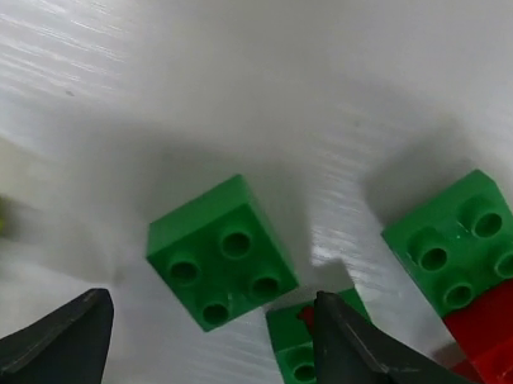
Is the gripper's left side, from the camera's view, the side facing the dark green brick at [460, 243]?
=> no
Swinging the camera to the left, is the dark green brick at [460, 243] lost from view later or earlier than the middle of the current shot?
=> earlier
